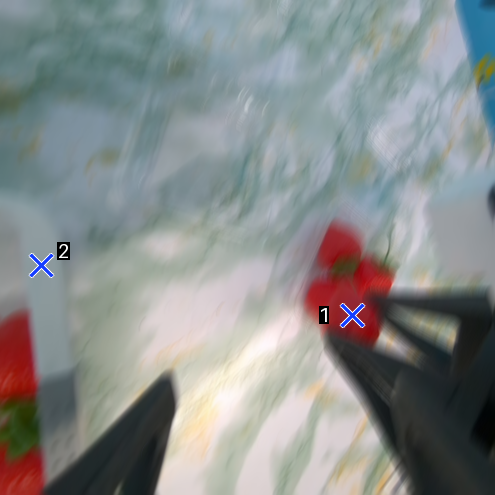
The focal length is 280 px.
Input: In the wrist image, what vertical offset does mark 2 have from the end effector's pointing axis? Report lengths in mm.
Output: The up/down move of the end effector in its own frame that lines it up with mark 2 is 33 mm up.
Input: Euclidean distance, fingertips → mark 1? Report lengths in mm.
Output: The straight-line distance between the gripper tips and mark 1 is 101 mm.
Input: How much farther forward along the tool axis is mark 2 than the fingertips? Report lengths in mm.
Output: The approach depth from the fingertips to mark 2 is about 23 mm.
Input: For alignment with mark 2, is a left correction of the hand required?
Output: Yes.
